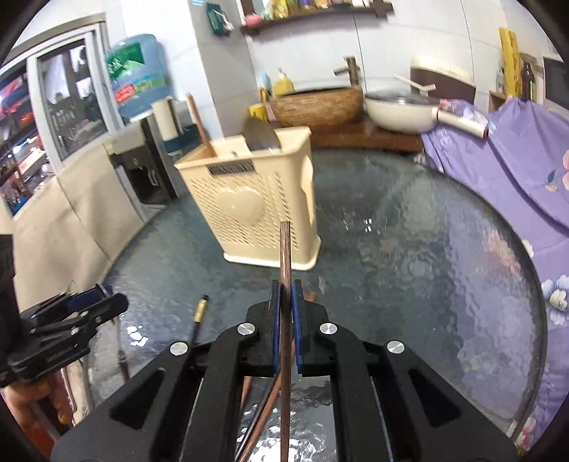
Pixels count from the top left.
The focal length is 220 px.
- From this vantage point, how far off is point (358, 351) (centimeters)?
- 6.1 centimeters.
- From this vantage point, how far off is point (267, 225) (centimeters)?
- 24.1 centimeters.
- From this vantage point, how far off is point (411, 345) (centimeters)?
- 16.7 centimeters.
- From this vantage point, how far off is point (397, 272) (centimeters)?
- 23.8 centimeters.
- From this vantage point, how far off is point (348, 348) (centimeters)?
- 6.3 centimeters.
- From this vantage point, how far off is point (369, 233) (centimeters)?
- 30.0 centimeters.
